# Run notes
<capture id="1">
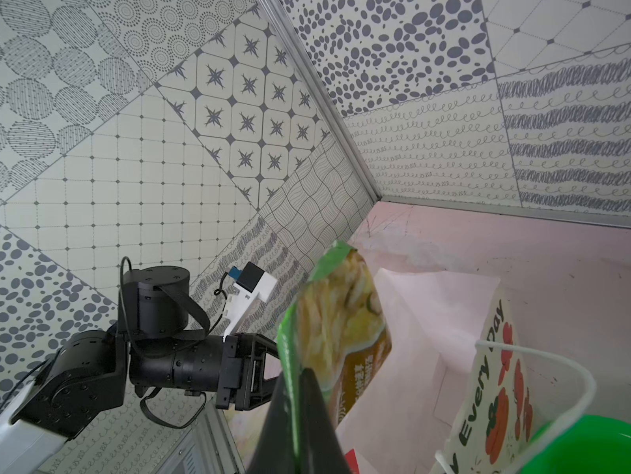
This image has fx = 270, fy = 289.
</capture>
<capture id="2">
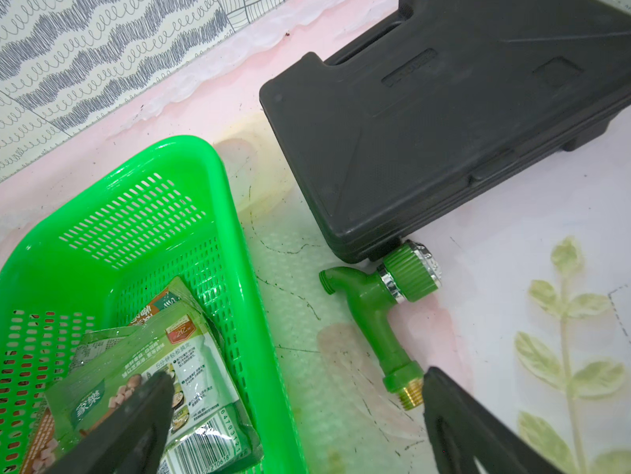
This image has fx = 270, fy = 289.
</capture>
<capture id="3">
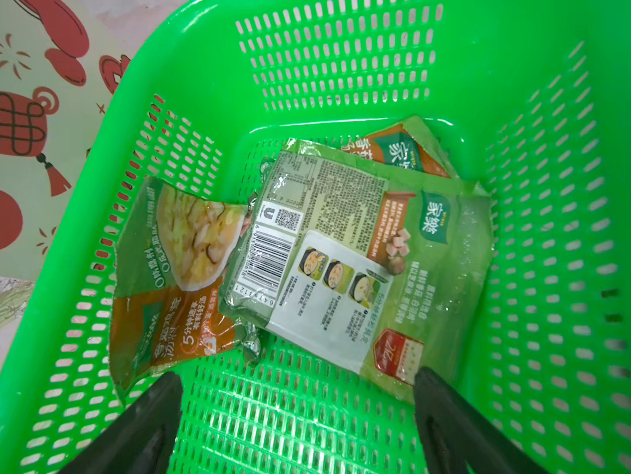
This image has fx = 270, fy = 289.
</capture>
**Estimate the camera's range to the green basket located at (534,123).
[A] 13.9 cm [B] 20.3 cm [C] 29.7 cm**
A

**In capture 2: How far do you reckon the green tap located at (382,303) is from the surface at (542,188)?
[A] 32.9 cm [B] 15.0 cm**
B

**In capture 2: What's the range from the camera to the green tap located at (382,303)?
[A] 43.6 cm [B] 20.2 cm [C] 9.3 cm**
B

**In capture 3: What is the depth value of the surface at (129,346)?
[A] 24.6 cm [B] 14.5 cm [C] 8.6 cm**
B

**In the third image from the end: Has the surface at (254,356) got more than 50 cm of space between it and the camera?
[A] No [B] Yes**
A

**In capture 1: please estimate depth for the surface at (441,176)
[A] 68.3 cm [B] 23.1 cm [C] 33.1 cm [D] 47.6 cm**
A

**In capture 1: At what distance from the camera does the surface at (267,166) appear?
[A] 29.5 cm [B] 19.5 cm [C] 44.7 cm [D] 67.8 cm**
D

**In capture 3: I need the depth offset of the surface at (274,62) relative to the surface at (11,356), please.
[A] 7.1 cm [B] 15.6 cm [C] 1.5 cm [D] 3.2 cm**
A

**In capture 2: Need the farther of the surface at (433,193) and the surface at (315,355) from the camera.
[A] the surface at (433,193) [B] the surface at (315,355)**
B

